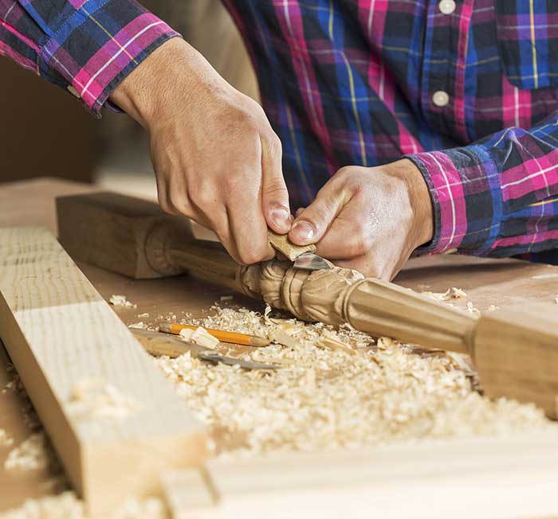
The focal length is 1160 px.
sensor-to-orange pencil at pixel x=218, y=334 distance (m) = 0.891
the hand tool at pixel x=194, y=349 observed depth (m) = 0.839
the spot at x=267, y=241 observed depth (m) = 0.926
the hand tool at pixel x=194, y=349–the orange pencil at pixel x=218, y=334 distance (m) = 0.055
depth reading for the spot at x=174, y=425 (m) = 0.663
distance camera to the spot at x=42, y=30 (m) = 1.006
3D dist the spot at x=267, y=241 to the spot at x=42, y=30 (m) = 0.281
